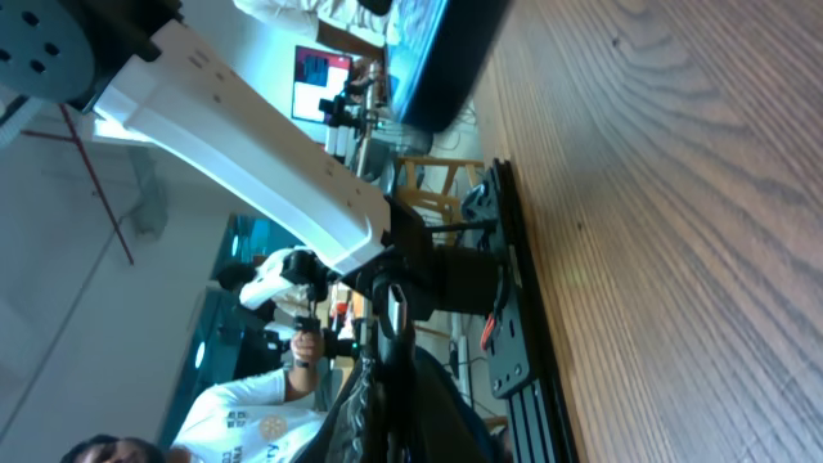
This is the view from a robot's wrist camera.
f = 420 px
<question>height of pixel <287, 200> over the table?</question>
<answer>22.5cm</answer>
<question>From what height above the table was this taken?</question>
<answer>20.2cm</answer>
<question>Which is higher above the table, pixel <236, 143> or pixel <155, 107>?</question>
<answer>pixel <155, 107></answer>
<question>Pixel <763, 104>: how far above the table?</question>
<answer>0.0cm</answer>
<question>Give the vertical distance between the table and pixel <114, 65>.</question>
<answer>31.8cm</answer>
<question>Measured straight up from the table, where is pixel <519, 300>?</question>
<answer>2.3cm</answer>
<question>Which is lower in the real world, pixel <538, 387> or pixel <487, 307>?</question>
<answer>pixel <538, 387></answer>
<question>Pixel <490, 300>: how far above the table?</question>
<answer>3.8cm</answer>
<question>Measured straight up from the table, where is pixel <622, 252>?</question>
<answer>0.0cm</answer>
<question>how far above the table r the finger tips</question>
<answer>17.7cm</answer>
